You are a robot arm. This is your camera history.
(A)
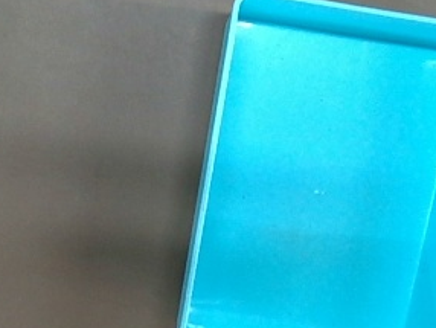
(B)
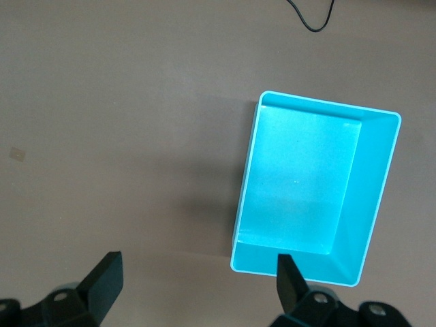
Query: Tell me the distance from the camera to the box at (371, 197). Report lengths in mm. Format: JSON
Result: {"answer_mm": 459}
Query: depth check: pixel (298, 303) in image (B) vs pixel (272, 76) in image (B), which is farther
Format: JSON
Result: {"answer": "pixel (272, 76) in image (B)"}
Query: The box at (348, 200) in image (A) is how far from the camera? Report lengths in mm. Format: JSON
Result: {"answer_mm": 565}
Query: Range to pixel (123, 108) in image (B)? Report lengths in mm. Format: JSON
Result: {"answer_mm": 523}
